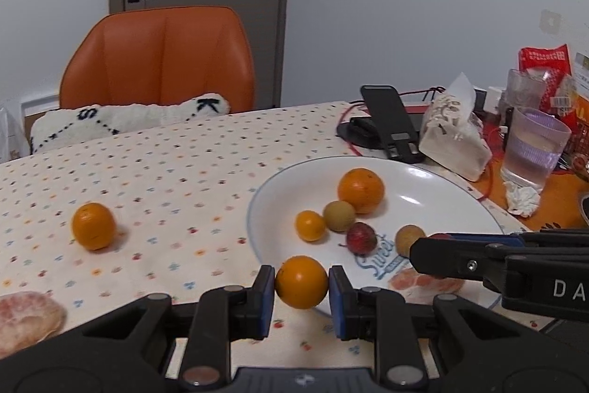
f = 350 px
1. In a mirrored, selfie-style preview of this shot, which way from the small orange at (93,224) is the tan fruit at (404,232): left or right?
Left.
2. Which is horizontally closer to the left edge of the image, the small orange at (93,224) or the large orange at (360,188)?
The small orange.
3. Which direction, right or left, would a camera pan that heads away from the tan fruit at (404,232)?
Left.
